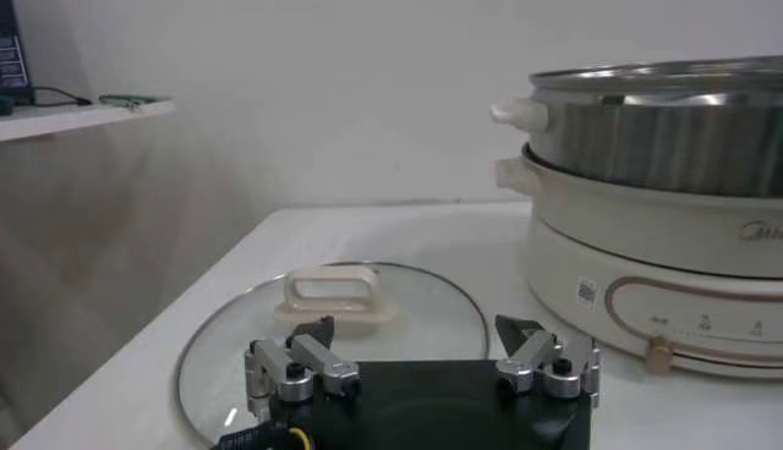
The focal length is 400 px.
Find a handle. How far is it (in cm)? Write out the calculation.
Position in the image: (523, 113)
Edge pixels: (493, 104), (549, 122)
Span in pixels = √((549 − 493)² + (122 − 104)²) = 59 px
True span ≈ 5.4 cm
Depth = focal length × true span ÷ span in pixels = 400 × 5.4 ÷ 59 = 36.6 cm
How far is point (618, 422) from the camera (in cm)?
27.8
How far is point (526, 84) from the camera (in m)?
0.64
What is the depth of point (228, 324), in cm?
41.6
